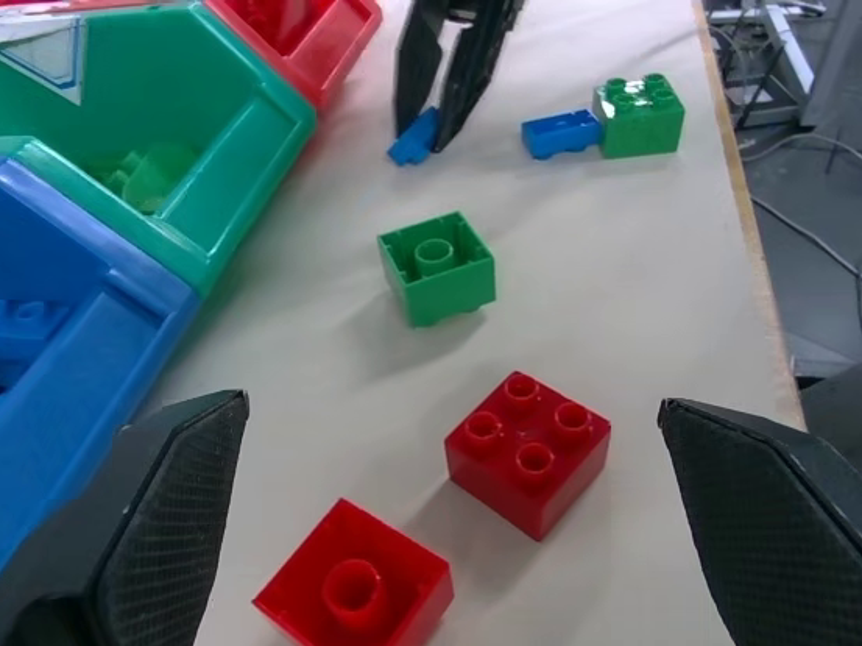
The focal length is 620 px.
If a flash went off at the camera, which object would its light reach last, the small blue brick located at (572, 131) or the red block located at (530, 448)? Answer: The small blue brick.
If you scatter-plot the objects' pixel coordinates on matplotlib's default y-up axes without inverting them, which of the green block located at (437, 261) or the small blue brick located at (572, 131) is plotted higher? Answer: The green block.
If the picture were mirrored vertically, on which side of the small blue brick located at (572, 131) would the green block located at (437, 261) show up, right or left? Answer: Left.
Which statement about distance from the camera is true: the small blue brick located at (572, 131) is nearer or the red block located at (530, 448) is nearer? Answer: The red block is nearer.
In this photo, which way should my eyes move to go from the green block located at (437, 261) to the small blue brick located at (572, 131), left or right? Answer: Right.
